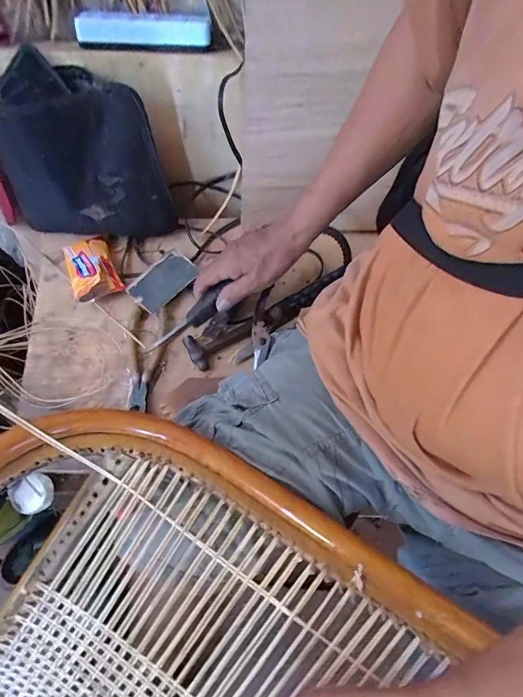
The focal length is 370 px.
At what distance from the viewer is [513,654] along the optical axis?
24.0cm

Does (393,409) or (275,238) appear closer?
(393,409)

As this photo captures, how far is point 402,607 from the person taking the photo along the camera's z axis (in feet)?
1.037

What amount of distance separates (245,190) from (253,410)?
347mm

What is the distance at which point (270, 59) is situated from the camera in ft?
1.580

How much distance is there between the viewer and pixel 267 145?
0.541m

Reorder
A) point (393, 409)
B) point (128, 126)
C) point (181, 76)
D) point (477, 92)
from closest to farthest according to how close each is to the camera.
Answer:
point (477, 92) < point (393, 409) < point (128, 126) < point (181, 76)

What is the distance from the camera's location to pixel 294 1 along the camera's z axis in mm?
462

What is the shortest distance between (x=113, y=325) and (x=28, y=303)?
11.63 inches

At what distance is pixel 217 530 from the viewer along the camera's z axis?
346 mm

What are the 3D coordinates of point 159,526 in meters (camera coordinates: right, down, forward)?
(-0.105, 0.186, 0.346)

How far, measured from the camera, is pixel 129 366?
49.5 cm

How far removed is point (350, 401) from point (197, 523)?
0.631ft

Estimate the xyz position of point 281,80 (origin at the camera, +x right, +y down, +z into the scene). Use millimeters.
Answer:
(14, -299, 497)

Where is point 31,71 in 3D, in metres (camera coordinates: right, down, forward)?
(-0.284, -0.325, 0.479)

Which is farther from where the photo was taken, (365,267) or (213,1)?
(213,1)

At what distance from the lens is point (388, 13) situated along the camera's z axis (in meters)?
0.477

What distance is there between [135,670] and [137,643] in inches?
1.06

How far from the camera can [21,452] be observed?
0.322 m

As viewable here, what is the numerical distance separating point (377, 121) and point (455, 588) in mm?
464

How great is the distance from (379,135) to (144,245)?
0.343 m

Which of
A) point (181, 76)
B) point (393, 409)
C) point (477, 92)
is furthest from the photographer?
point (181, 76)

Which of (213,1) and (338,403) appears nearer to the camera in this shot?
(338,403)
